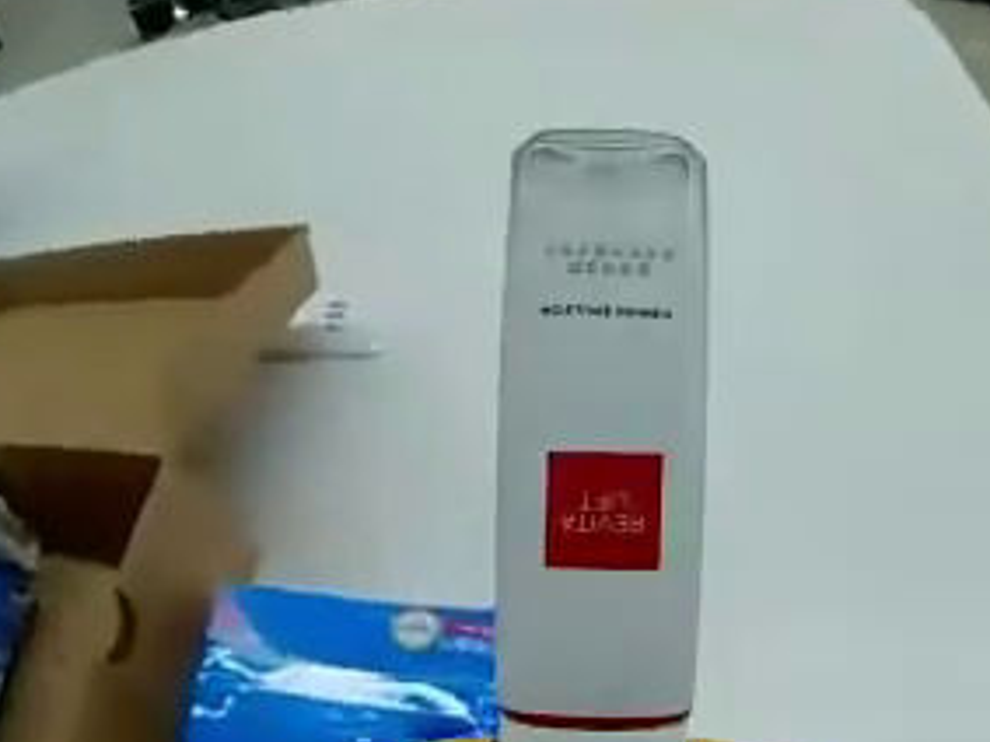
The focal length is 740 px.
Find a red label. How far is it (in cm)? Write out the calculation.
Pixel: (599, 491)
Endpoints: (603, 453), (603, 568)
Apparent size = 568 - 453 = 115 px
Real size: about 1.5 cm
Distance from the camera = focal length * real size / apparent size = 740 * 1.5 / 115 = 9.7 cm
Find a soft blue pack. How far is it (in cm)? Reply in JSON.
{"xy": [313, 684], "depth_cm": 22.8}
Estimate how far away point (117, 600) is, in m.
0.230
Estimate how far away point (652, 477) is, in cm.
9.4
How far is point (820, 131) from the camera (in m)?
0.525
